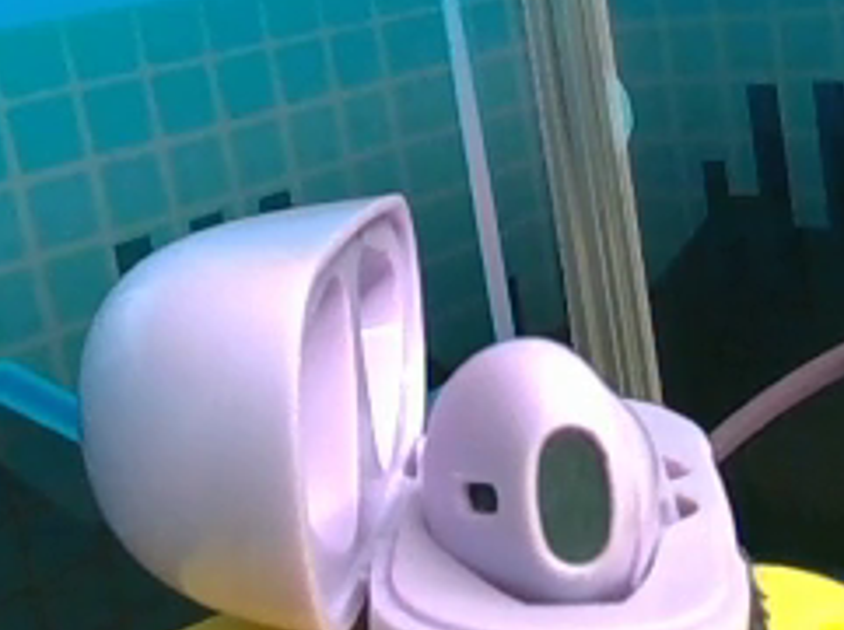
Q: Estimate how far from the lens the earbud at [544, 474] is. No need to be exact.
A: About 3 in.
